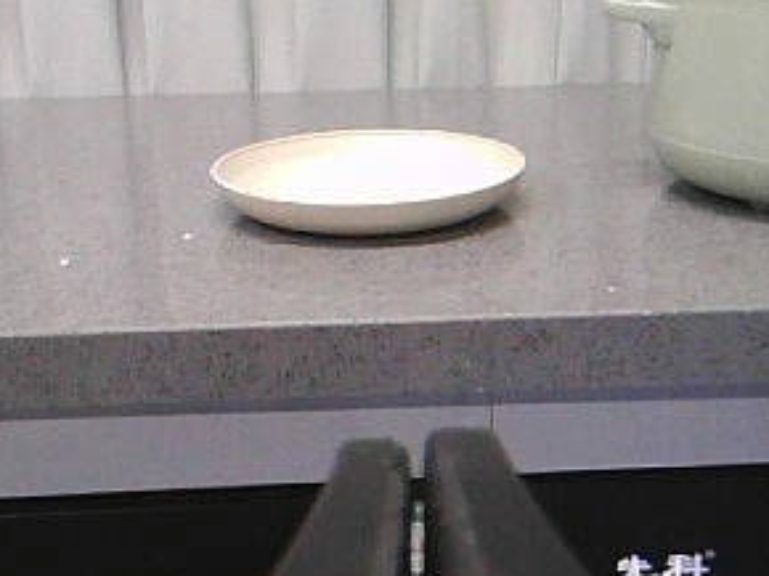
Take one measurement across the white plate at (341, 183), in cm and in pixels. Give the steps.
Real size ≈ 17.8 cm
Endpoints: (224, 188), (518, 176)
Size in pixels = √((518 - 224)² + (188 - 176)²) = 294 px
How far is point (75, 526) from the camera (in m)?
0.656
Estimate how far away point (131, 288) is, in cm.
69.9
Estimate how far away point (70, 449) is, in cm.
64.9
